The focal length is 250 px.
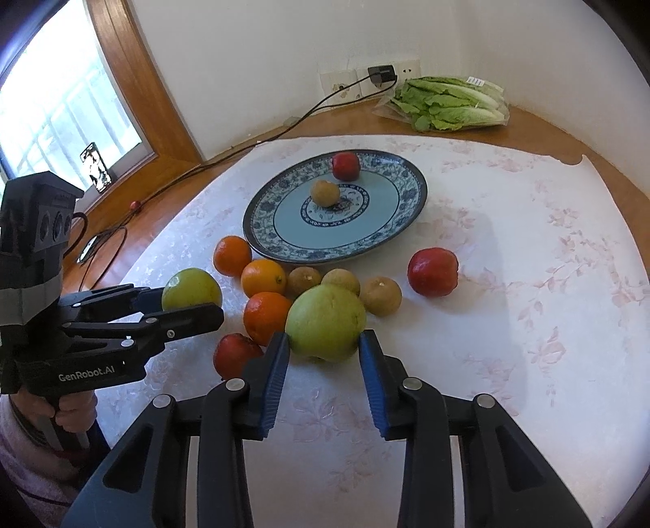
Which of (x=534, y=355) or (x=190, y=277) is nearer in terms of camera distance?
(x=534, y=355)

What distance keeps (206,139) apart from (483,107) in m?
0.57

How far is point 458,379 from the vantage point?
0.382 feet

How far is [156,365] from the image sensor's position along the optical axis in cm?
17.2

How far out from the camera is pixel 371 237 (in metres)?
0.19

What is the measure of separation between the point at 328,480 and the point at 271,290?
122 mm

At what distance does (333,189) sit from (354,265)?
0.08 metres

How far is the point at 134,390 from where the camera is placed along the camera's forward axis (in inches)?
6.30

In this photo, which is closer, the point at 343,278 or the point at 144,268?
the point at 343,278

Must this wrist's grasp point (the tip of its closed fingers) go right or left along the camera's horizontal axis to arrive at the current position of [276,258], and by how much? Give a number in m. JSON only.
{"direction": "left", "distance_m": 0.037}

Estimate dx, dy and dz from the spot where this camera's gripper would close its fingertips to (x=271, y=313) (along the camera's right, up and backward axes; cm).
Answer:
(-3.3, 1.4, -1.3)

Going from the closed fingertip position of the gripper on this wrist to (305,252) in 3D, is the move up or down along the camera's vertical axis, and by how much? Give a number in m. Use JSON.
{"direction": "up", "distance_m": 0.055}

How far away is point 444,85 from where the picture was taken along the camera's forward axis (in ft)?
0.93

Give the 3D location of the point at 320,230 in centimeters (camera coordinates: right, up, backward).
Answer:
(-0.4, 3.9, -21.5)

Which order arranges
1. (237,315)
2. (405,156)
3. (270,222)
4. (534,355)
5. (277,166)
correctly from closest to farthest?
(534,355), (237,315), (270,222), (405,156), (277,166)

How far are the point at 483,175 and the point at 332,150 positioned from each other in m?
0.21

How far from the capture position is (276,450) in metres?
0.12

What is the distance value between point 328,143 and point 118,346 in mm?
380

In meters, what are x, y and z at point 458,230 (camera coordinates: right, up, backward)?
(0.107, 0.036, -0.180)

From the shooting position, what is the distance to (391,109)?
1.074ft

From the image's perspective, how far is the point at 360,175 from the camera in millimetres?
253

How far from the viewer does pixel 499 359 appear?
11.4cm

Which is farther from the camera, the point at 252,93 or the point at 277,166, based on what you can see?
the point at 252,93

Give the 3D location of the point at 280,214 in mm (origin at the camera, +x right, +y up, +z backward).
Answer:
(-45, 61, -245)

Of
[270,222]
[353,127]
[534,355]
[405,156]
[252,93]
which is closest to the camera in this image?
[534,355]

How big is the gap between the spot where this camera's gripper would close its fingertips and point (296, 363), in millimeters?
34

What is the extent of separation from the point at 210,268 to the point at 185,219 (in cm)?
14.8
